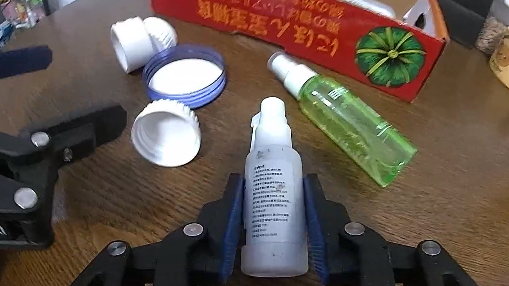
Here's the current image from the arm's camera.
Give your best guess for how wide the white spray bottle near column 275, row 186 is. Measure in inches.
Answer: 1.0
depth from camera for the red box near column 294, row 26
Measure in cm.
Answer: 22.0
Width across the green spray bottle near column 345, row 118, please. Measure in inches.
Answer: 1.3
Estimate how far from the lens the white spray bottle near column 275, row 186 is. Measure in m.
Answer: 0.107
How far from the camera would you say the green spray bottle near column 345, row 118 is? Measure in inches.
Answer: 6.2
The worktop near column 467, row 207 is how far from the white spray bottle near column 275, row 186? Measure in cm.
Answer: 15.1
